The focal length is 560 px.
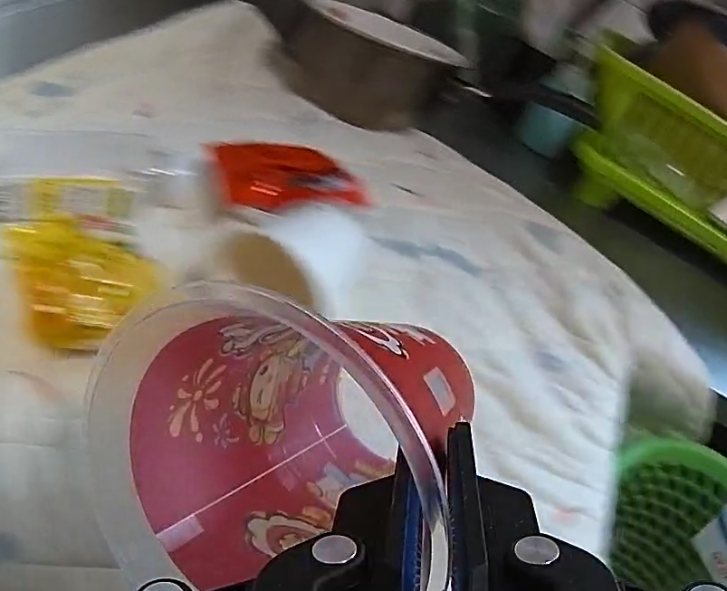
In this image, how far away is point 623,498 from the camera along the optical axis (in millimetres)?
486

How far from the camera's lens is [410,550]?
8.0cm

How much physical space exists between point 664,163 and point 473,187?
23.8 cm

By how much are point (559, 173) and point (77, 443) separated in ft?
2.02

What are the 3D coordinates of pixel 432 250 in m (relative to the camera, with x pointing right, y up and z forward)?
(0.053, 0.035, 0.431)

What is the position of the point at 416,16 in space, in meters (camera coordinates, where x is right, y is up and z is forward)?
(0.059, 0.355, 0.647)

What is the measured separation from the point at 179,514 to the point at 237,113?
43.2 cm

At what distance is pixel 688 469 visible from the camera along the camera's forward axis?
1.488 feet

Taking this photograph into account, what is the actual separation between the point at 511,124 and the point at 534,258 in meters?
0.35

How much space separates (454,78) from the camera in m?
0.56

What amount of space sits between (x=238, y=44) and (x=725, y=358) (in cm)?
62.4

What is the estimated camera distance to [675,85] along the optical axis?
0.53 metres

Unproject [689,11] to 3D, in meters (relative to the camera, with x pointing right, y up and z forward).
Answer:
(0.355, 0.326, 0.490)

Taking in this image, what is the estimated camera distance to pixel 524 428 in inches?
12.58

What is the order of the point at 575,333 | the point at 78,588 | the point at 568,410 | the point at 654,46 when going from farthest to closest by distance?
the point at 654,46, the point at 575,333, the point at 568,410, the point at 78,588

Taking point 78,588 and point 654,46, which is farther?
point 654,46

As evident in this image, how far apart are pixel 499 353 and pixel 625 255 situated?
281 millimetres

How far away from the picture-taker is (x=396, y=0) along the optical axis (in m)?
0.64

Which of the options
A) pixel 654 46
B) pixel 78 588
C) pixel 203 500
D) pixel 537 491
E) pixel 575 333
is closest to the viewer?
pixel 203 500

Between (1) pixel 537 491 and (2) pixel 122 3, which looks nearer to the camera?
(1) pixel 537 491

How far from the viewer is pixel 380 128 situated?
0.56 metres

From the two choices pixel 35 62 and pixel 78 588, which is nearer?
pixel 78 588

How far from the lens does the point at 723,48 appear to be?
18.10 inches
